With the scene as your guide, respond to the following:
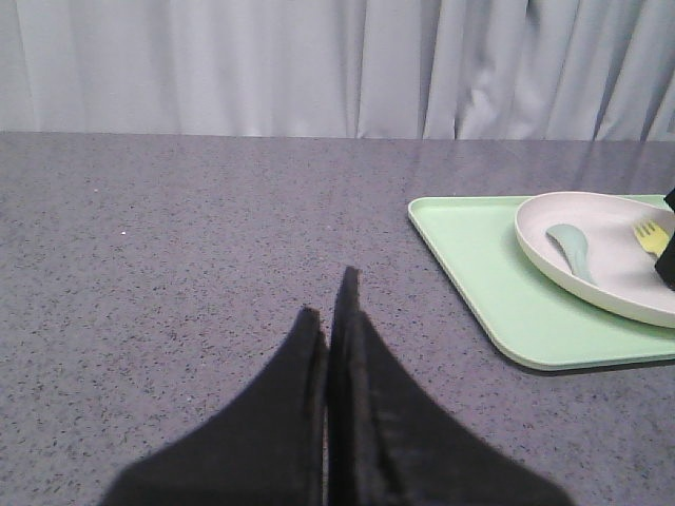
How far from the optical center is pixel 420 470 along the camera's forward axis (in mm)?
61

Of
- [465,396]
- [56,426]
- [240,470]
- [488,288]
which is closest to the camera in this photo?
[240,470]

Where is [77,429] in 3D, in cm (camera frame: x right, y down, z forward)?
(-15.2, 11.6, 30.3)

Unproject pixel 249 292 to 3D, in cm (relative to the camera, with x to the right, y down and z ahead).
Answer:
(-7.4, 5.2, 43.0)

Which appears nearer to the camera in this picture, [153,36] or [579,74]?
[153,36]

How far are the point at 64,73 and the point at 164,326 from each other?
45.6 cm

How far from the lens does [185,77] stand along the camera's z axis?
706 millimetres

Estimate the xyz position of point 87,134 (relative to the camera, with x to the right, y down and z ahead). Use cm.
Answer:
(-34.1, -12.9, 70.7)

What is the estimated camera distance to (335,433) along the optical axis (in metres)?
0.099

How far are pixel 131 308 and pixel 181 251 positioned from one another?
8.7cm

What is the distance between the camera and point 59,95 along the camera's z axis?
685 millimetres

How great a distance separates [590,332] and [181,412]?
31.4cm

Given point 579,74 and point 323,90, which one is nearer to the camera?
point 323,90

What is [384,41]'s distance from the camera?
0.717m

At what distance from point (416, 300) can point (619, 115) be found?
0.643 m

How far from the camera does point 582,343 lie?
0.403 m

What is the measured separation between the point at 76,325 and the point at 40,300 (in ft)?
0.148

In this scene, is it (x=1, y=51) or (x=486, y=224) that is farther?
(x=1, y=51)

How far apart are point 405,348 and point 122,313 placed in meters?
0.215

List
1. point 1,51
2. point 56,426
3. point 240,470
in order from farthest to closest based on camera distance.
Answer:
point 1,51 > point 56,426 > point 240,470

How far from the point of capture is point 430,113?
0.797 metres

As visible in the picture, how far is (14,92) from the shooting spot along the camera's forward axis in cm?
67.3

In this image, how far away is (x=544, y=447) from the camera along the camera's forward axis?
320 mm
